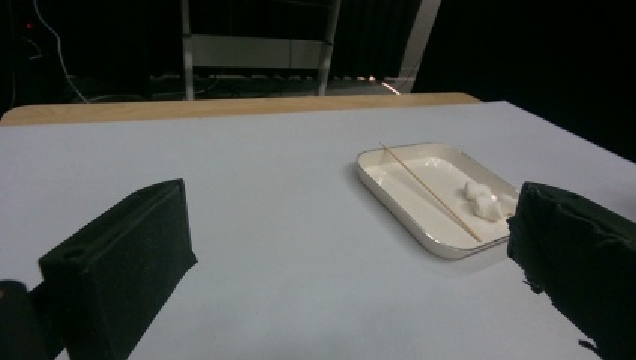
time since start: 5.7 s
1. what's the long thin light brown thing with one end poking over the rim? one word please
skewer
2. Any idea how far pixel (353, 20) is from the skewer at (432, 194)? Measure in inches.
85.7 inches
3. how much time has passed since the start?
it's been 5.7 seconds since the start.
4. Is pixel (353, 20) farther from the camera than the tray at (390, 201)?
yes
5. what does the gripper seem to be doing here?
it looks like it's getting ready to handle the dish or the things in it.
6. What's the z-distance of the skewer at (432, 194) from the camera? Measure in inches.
13.2 inches
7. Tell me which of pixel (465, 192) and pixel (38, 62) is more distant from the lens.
pixel (38, 62)
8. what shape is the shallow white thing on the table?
rectangle with rounded corners
